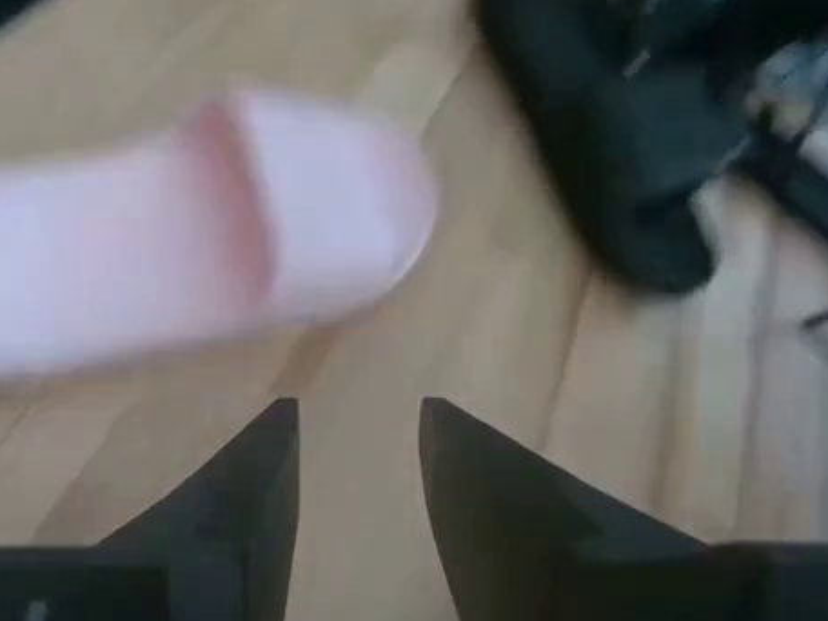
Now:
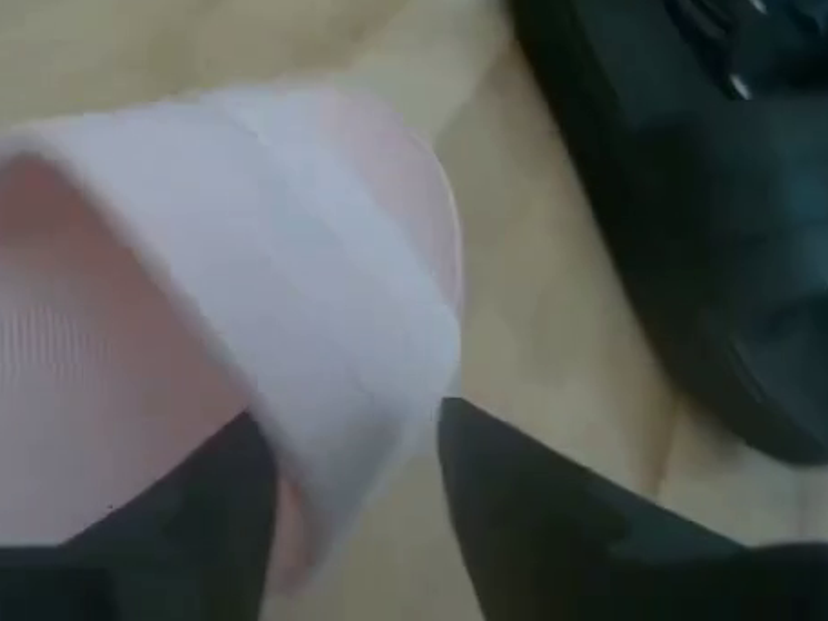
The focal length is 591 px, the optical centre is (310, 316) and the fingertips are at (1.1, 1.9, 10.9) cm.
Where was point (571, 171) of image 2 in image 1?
[526, 127]
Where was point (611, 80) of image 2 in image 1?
[541, 69]
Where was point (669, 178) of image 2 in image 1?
[575, 131]
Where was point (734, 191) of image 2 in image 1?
[610, 137]
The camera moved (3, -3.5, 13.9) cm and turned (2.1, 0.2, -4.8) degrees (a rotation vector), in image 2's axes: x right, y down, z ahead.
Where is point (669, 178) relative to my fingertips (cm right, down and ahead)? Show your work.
Same point in image 1: (575, 131)
Lens distortion: small
With the camera's turn undone = (575, 131) rotated by (-2.1, -0.2, 4.8) degrees = (583, 177)
Parallax in x = 583 - 669 = -86 px
Pixels from centre = 583 - 310 = 273 px
Depth = (focal length × move right - pixels from centre × move ahead) / parallax = (591 × 3 - 273 × 13.9) / (-86) = (1773 - 3794.7) / (-86) = -2021.7 / (-86) = 23.5 cm
Right of the camera = (x - centre x) × depth / focal length = (669 - 310) × 23.5 / 591 = 14.3 cm
Down from the camera = (y - centre y) × depth / focal length = (178 - 316) × 23.5 / 591 = -5.5 cm
Offset = (right, down, depth) - fingertips = (14.3, -5.5, 23.5) - (1.1, 1.9, 10.9) = (13.2, -7.4, 12.6) cm
Between the fingers? no
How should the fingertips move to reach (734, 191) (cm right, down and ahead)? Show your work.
Same point in image 1: (610, 137)
Lens distortion: small
With the camera's turn undone = (610, 137) rotated by (-2.1, -0.2, 4.8) degrees = (617, 186)
Parallax in x = 617 - 734 = -117 px
Pixels from centre = 617 - 310 = 307 px
Depth = (focal length × move right - pixels from centre × move ahead) / parallax = (591 × 3 - 307 × 13.9) / (-117) = (1773 - 4267.3) / (-117) = -2494.3 / (-117) = 21.3 cm
Right of the camera ≈ 15.5 cm
Down from the camera ≈ -4.6 cm
Offset = (right, down, depth) - fingertips = (15.5, -4.6, 21.3) - (1.1, 1.9, 10.9) = (14.4, -6.5, 10.4) cm
Between the fingers? no
